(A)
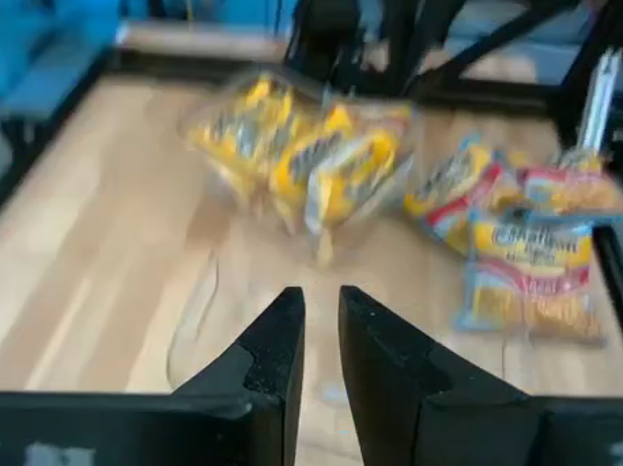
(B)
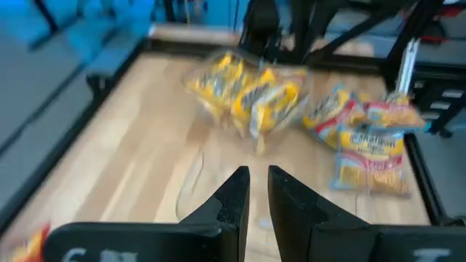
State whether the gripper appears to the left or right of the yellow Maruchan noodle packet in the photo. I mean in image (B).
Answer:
left
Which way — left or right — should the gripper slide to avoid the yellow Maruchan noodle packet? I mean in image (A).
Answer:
left
